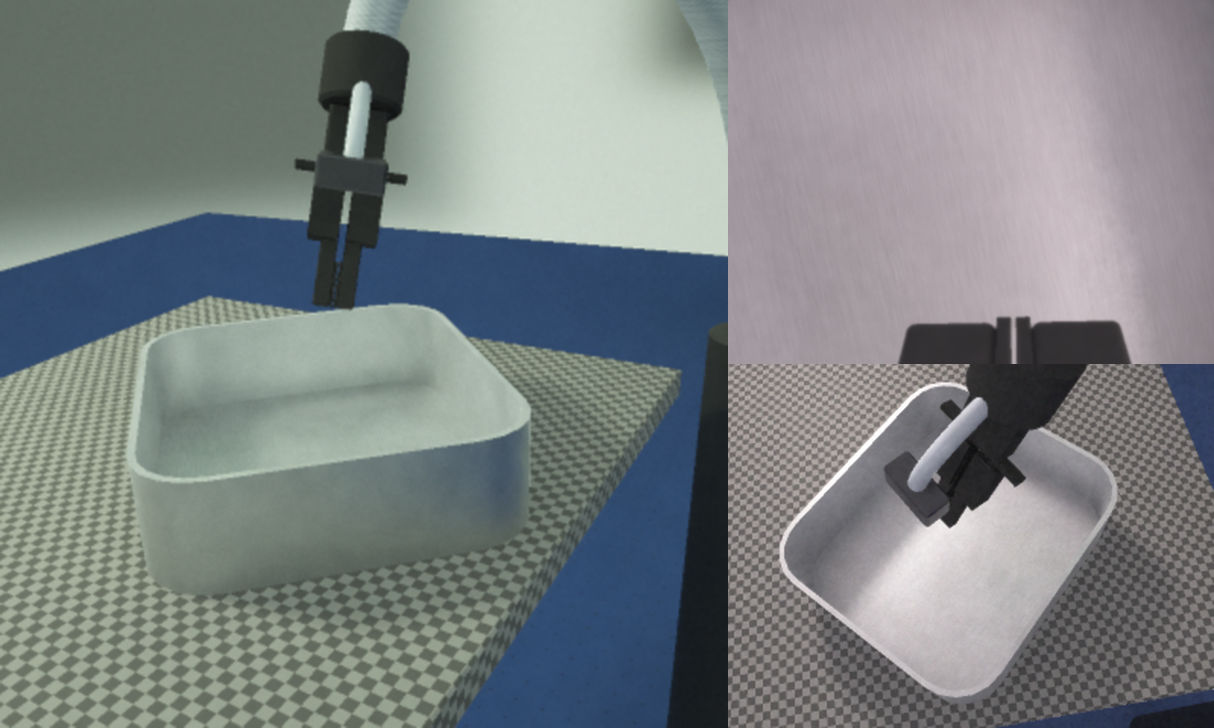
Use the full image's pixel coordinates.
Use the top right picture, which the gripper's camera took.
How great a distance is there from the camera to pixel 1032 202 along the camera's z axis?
243 millimetres

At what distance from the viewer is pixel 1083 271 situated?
246 millimetres

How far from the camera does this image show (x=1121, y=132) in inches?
9.79

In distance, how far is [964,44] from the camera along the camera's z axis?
240 mm

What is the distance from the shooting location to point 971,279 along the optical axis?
24.0 centimetres

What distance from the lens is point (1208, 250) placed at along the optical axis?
25.4 centimetres

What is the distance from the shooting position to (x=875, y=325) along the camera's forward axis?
0.771 ft

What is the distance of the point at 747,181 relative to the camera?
0.751 ft

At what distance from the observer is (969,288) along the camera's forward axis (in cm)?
24.0
